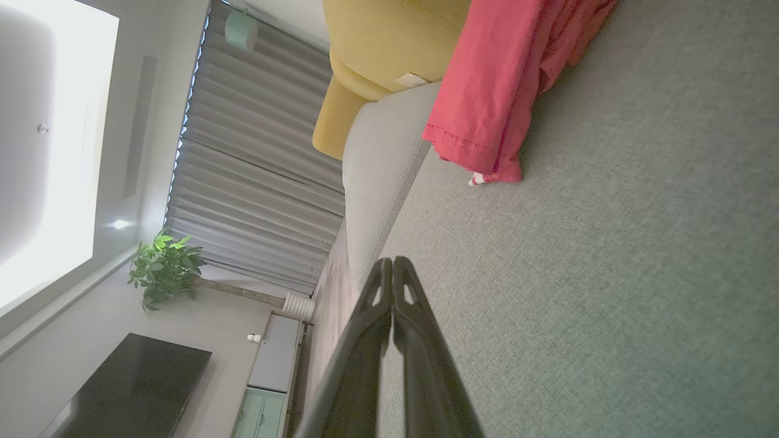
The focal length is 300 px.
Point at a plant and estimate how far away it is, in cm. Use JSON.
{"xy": [161, 268], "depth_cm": 300.8}
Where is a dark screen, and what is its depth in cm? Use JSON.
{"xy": [131, 390], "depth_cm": 211.6}
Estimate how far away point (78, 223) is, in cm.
274.0
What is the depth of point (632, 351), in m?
0.123
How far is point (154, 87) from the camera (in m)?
3.130
